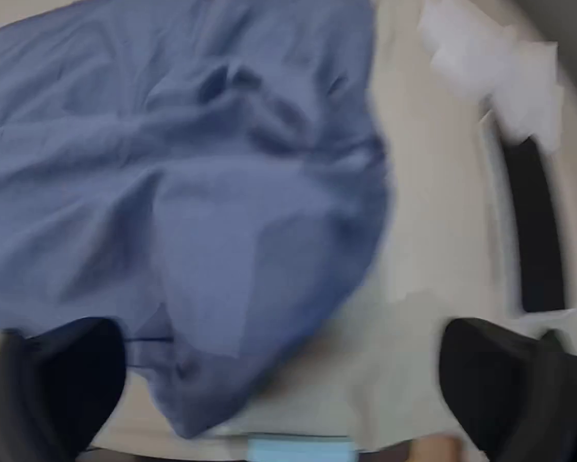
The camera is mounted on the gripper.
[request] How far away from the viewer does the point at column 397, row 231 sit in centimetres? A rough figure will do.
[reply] 17cm from the camera.
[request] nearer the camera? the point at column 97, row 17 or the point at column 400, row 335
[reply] The closer one is the point at column 400, row 335.
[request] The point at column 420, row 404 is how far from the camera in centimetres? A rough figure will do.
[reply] Roughly 14cm.
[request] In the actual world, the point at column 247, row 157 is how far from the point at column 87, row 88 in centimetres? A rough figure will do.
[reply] I get 15cm.
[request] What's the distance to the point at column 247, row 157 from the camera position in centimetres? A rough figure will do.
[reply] Estimated at 17cm.
